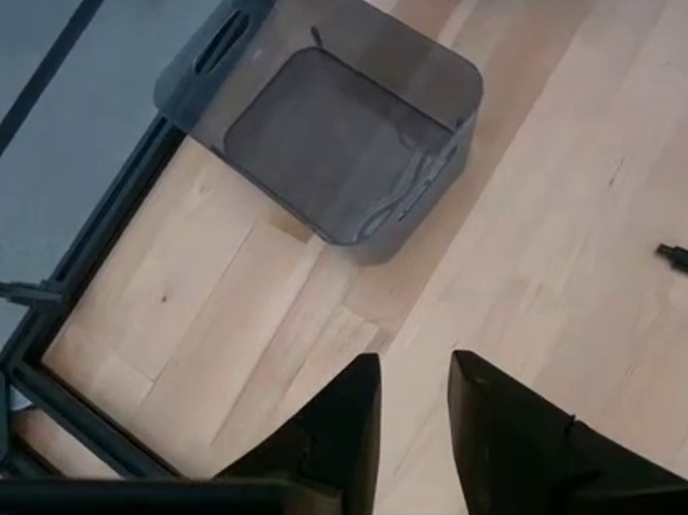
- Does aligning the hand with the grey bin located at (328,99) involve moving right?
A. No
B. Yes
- A.
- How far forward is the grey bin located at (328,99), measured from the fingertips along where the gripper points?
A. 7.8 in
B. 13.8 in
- B.
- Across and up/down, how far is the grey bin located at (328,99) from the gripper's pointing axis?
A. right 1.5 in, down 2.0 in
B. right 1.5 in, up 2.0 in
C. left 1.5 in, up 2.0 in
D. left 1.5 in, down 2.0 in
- C.
